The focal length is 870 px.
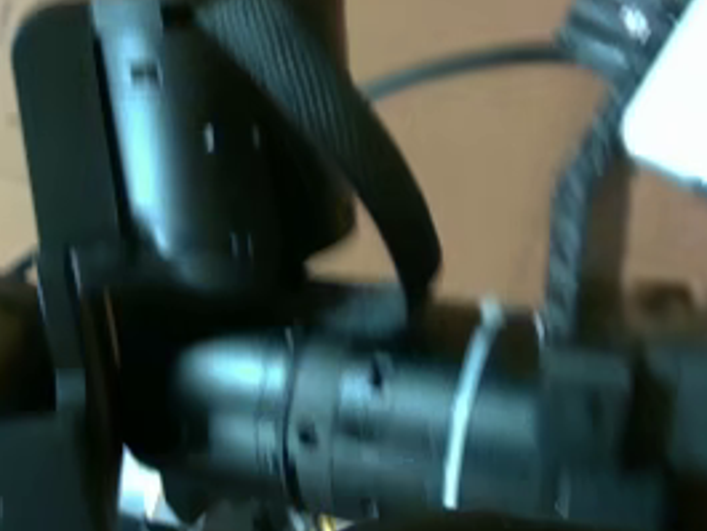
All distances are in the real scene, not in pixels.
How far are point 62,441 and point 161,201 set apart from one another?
5.3 centimetres

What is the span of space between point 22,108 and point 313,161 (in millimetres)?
59

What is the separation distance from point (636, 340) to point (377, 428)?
0.165ft

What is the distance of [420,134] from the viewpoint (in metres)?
0.866

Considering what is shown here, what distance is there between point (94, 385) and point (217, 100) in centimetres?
6.9

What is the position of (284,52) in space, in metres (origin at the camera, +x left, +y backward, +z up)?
(0.013, -0.160, 0.038)

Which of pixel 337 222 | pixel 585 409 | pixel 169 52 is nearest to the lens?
pixel 585 409

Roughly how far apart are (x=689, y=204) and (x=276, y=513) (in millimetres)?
555

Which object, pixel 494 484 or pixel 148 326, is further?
pixel 148 326

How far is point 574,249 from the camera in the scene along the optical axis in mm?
157

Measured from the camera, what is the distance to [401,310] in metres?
0.185

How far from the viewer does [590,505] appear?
140mm

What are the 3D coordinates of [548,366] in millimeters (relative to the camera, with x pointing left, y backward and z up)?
(-31, -144, -17)

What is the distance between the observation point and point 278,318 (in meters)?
0.190

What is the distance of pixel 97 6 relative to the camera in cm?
16.0

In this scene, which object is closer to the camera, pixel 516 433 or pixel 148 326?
pixel 516 433

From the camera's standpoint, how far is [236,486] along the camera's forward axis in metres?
0.187

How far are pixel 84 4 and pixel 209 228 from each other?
0.048 m

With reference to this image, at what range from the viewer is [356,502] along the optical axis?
17.3cm

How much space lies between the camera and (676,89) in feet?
0.487

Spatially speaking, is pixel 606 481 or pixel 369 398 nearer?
pixel 606 481

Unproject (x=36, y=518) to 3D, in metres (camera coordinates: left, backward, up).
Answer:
(0.068, -0.174, -0.054)

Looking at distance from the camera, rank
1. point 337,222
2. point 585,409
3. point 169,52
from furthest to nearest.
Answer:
point 337,222
point 169,52
point 585,409
